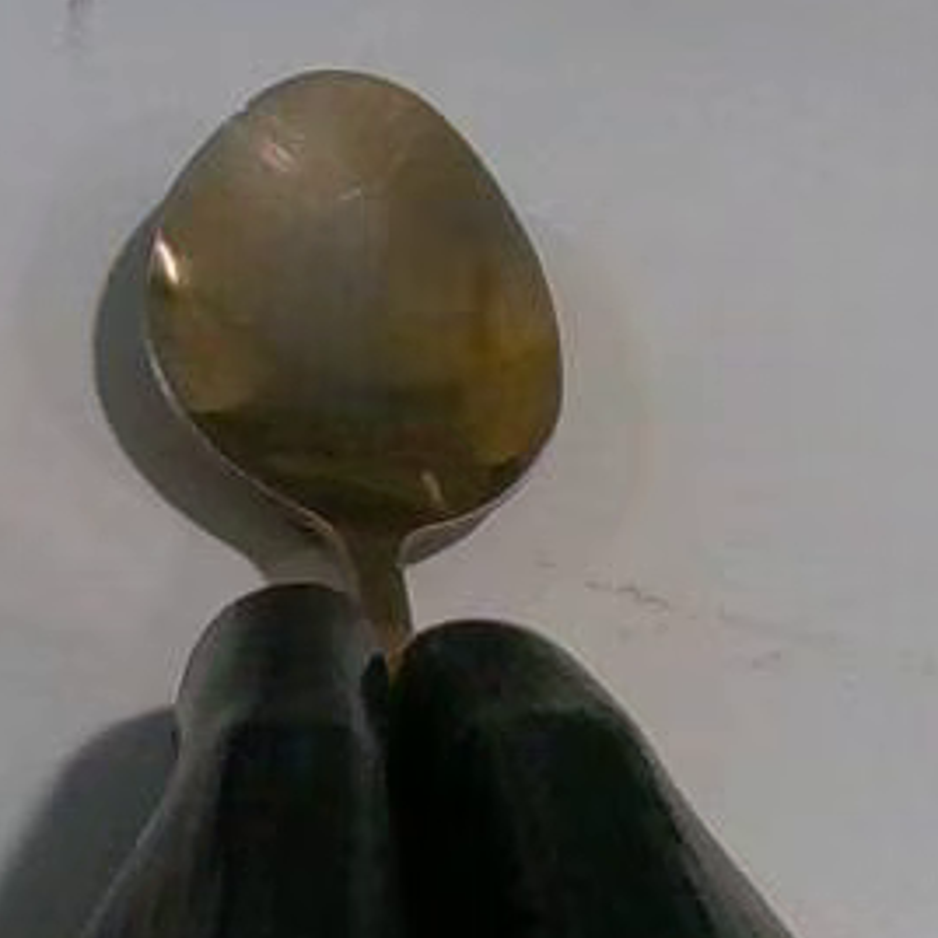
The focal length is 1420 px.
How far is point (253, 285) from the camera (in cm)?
12.3
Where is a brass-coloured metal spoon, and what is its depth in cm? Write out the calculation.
Location: (355, 337)
Edge pixels: (194, 155), (520, 482)
Apparent size = √((520 − 194)² + (482 − 155)²) = 462 px
True size ≈ 4.1 cm
Distance = focal length × true size ÷ apparent size = 1420 × 4.1 ÷ 462 = 12.6 cm
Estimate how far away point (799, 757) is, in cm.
11.5
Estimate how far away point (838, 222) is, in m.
0.150
